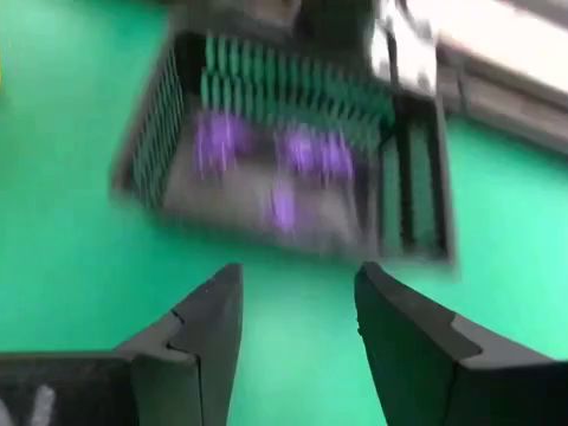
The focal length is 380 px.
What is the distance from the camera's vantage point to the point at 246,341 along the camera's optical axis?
0.18 metres

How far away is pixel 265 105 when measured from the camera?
22.3 cm

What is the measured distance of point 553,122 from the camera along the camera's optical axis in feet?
0.97

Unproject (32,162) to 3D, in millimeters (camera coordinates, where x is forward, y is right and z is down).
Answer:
(194, -133, -27)

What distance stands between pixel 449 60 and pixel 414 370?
275 mm

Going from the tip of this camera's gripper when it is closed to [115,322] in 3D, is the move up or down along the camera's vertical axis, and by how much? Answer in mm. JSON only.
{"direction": "down", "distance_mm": 31}

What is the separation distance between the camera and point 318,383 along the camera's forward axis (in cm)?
18.4

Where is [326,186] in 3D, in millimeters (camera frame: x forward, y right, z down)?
(222, 24, -15)

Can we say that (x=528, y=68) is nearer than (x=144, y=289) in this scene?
No

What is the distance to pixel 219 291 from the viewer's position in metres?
0.08

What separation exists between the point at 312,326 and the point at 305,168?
8.7 centimetres

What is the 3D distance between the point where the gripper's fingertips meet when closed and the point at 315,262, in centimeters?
10.5

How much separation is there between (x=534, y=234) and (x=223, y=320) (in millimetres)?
271

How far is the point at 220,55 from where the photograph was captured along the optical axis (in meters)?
0.20

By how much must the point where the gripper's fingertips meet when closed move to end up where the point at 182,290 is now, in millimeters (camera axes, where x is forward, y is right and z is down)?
(76, -55, 19)

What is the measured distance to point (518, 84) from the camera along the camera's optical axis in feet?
0.98

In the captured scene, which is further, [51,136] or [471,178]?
[471,178]

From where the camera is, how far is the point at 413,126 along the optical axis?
0.21 m

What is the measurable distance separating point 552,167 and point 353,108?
0.19 metres

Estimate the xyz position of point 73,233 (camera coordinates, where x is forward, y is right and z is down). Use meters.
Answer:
(0.184, -0.104, 0.010)

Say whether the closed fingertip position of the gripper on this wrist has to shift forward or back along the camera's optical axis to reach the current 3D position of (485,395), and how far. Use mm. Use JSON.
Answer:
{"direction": "back", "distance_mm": 56}

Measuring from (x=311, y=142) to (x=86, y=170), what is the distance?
0.13m

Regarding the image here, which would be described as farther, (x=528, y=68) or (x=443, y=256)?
(x=528, y=68)

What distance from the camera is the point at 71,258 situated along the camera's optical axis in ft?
0.58

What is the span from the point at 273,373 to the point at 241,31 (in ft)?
0.56
